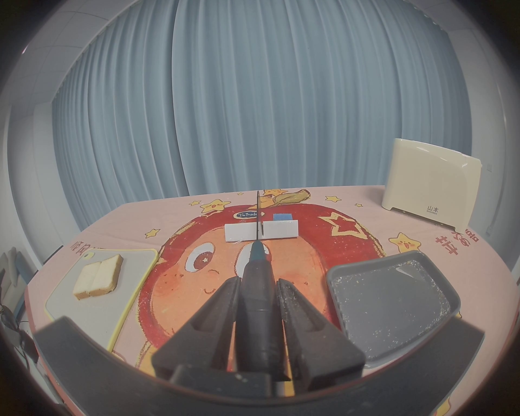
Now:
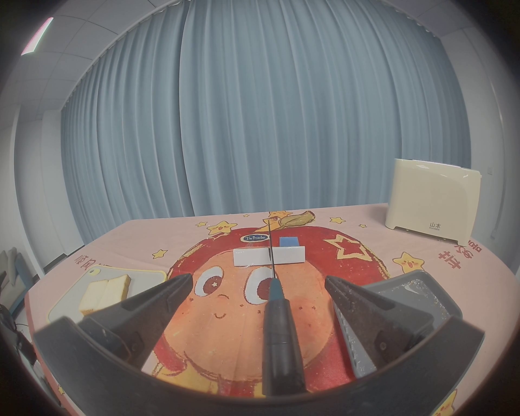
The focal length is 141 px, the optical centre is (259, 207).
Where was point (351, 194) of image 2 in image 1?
[349, 176]
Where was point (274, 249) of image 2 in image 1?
[265, 222]
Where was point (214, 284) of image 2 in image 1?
[205, 260]
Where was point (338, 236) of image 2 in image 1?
[333, 213]
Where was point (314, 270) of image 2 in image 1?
[307, 246]
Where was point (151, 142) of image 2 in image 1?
[143, 124]
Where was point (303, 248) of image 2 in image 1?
[296, 222]
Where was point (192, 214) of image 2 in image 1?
[187, 194]
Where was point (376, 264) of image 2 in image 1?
[372, 242]
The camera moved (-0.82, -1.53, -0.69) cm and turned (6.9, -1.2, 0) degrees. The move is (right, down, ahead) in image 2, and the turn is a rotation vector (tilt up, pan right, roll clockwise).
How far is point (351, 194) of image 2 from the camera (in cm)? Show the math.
In image 1: (349, 176)
Lens distortion: too large to triangulate
Estimated depth: about 91.6 cm
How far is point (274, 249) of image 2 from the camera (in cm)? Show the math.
In image 1: (265, 222)
Lens distortion: small
Without the rotation = (265, 222) rotated by (-6.9, 1.2, 0) degrees = (268, 240)
Parallax in y = 240 - 249 = -9 px, too small to triangulate
Estimated depth: about 21.8 cm
